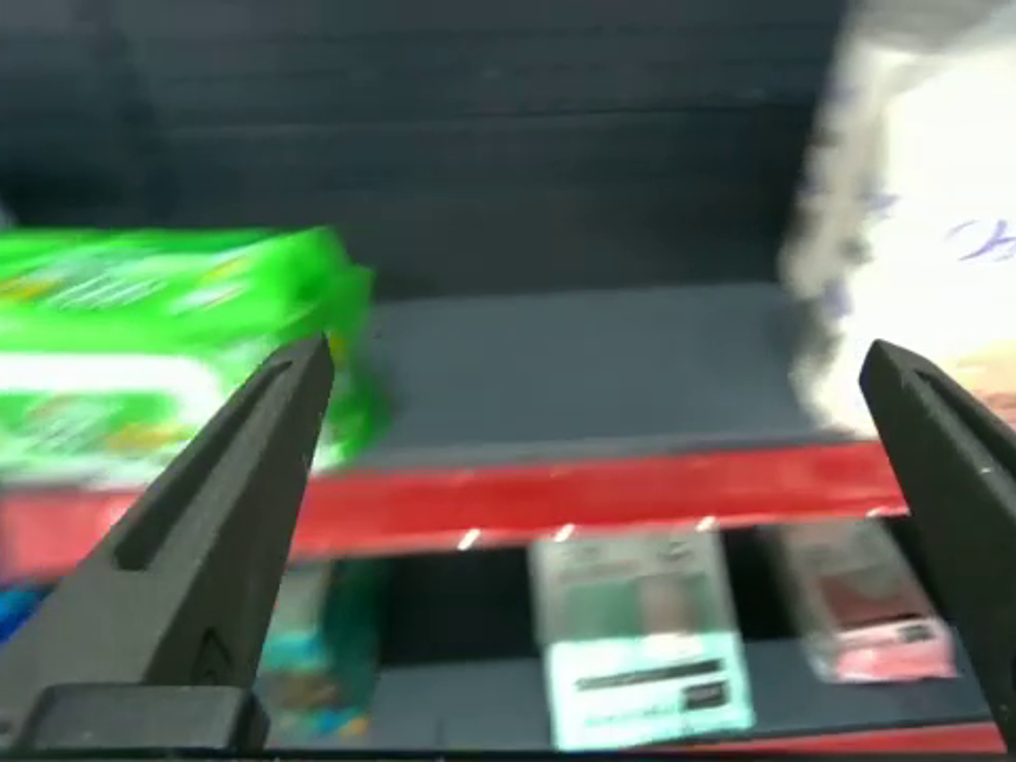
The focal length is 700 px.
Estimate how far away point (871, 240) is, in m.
0.296
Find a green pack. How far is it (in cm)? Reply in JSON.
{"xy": [106, 363], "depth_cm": 26.9}
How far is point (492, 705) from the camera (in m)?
0.687
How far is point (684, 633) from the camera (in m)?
0.638
